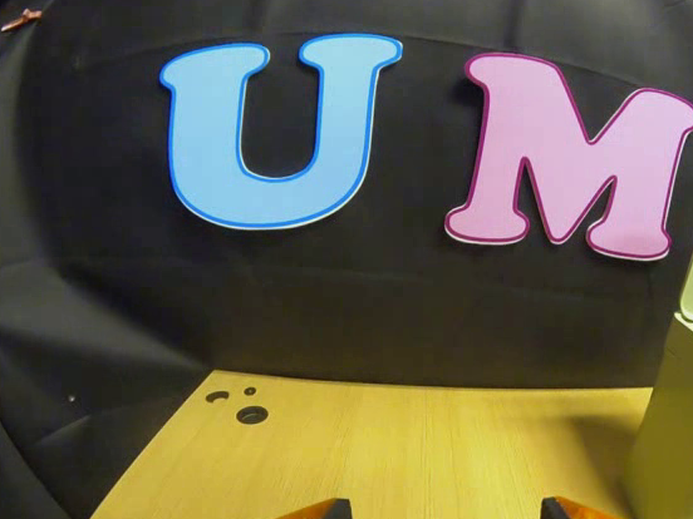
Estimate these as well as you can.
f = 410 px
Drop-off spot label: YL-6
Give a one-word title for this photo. Letters
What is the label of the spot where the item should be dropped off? The item should be dropped off at the spot labelled YL-6.
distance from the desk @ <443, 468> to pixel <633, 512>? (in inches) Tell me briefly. It's about 10.9 inches.
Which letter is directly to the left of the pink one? The blue letter U is directly to the left of the pink letter.
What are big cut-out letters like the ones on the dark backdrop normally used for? Decorating or spelling out words
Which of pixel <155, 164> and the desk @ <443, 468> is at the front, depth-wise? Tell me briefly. The desk @ <443, 468> is closer to the camera.
